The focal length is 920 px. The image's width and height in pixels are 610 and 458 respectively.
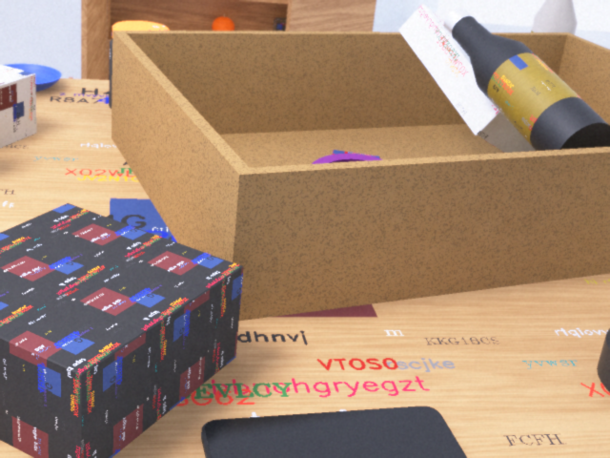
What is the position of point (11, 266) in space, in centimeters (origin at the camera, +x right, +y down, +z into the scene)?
(-18.6, 2.4, 58.2)

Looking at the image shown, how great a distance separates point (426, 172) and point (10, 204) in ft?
1.263

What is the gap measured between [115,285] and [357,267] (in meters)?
0.214

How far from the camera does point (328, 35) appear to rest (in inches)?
41.49

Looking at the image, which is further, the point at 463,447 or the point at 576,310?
the point at 576,310

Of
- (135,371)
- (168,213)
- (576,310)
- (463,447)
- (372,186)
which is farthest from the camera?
(168,213)

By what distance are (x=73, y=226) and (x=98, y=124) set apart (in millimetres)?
431

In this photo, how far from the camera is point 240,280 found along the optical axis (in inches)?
24.31

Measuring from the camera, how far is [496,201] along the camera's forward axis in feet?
2.438

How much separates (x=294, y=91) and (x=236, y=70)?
0.078 metres

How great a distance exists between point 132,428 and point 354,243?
0.237 meters

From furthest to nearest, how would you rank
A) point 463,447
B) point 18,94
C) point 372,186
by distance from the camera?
point 18,94
point 372,186
point 463,447

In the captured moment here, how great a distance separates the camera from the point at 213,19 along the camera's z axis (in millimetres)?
2868

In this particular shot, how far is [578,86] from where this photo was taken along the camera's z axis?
1.178 metres

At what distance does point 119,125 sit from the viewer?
0.972 m

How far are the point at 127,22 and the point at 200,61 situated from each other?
13.2 cm

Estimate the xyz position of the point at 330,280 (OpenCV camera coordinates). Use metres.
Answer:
(0.020, 0.040, 0.710)

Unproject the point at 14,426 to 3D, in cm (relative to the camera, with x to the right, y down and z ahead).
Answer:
(-16.8, 11.4, 53.0)

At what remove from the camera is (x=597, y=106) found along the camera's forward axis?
1.149 metres

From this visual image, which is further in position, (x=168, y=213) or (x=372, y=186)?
(x=168, y=213)

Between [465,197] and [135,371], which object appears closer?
[135,371]

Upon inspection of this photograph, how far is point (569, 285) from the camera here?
2.637ft

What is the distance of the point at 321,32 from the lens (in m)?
1.054
